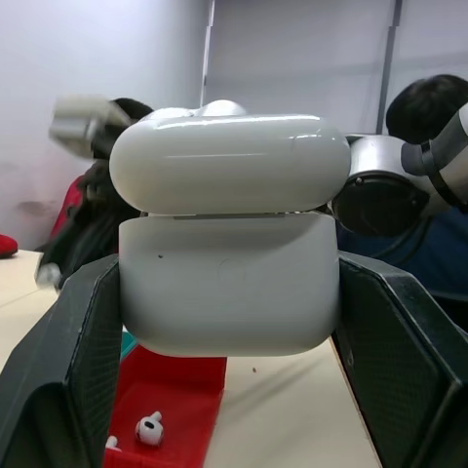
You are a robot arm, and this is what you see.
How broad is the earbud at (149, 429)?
The real-world width of the earbud at (149, 429) is close to 1.7 centimeters.

